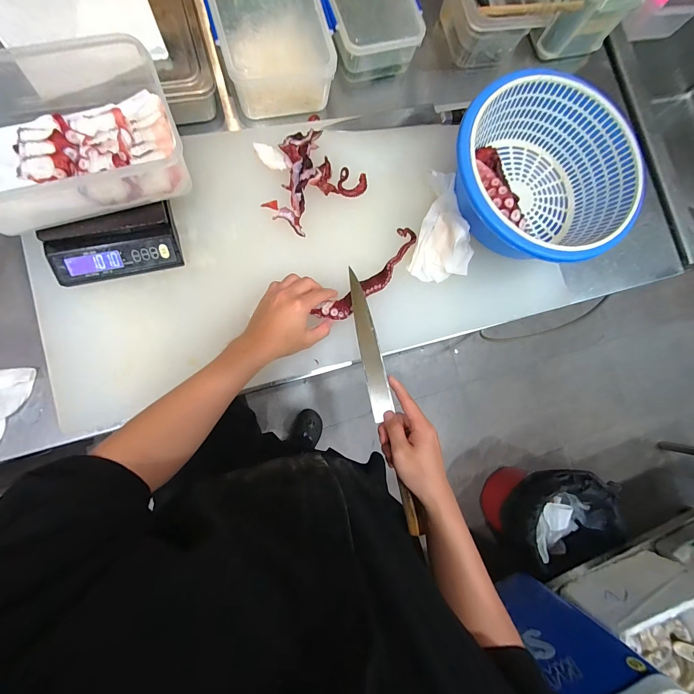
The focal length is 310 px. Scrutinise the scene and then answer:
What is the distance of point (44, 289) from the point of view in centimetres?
41.6

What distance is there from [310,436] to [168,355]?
2.827 ft

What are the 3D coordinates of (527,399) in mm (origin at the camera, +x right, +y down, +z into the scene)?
(850, 246, 1472)

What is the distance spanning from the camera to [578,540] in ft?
3.876

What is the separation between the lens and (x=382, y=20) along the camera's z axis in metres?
0.499

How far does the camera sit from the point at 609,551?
1.061 meters

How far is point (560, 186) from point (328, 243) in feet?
1.372

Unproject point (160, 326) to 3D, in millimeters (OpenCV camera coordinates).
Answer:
(-265, -29, 444)

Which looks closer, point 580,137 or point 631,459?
point 580,137

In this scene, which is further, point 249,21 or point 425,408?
point 425,408

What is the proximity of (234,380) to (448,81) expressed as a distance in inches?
27.28

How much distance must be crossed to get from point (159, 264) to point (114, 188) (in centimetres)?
9.8

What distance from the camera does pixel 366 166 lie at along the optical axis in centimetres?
50.7

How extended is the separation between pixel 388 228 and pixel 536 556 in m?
1.173

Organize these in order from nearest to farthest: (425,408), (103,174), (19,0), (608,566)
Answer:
(103,174)
(19,0)
(608,566)
(425,408)

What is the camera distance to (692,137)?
0.954 meters

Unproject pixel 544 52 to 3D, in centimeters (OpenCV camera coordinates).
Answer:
(38.0, -56.6, 60.3)

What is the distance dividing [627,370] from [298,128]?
6.227 ft

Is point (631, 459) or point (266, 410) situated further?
point (631, 459)

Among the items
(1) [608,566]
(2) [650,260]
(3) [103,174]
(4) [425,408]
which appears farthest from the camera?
(4) [425,408]

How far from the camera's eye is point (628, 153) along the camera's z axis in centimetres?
46.5

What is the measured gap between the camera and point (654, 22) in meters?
0.634

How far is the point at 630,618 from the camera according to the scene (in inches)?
32.84
